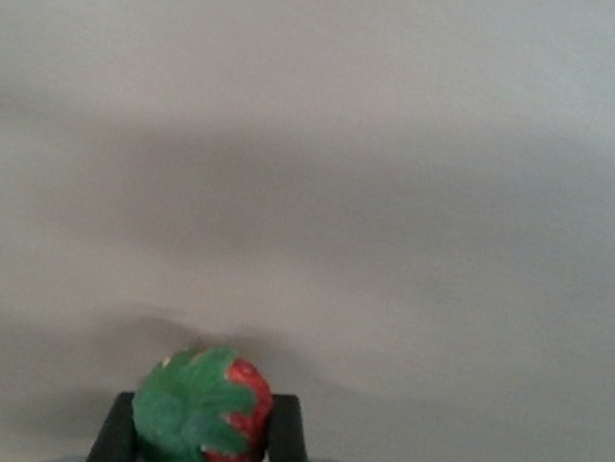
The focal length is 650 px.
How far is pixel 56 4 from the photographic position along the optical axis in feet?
0.44

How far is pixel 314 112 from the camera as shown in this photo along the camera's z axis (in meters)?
0.15

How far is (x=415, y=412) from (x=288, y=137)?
0.269 feet

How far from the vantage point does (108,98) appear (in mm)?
143

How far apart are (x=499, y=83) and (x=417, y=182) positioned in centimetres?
3.0

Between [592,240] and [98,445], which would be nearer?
[98,445]

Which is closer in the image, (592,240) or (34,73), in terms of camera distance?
(34,73)

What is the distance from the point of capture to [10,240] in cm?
14.9

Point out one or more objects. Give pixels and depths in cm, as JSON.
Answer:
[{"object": "strawberry", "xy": [203, 420], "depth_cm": 13.0}]

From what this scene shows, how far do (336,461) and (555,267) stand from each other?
0.08m

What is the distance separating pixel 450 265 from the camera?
16.8cm

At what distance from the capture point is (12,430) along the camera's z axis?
164mm

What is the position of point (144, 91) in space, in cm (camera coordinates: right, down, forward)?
(-3.7, -3.2, 14.4)

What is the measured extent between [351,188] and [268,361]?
0.162 feet

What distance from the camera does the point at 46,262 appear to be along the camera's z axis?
0.15 meters

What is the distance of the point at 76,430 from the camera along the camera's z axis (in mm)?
167

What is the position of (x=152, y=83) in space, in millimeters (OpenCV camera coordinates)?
(-35, -33, 144)

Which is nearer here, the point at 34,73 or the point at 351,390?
the point at 34,73
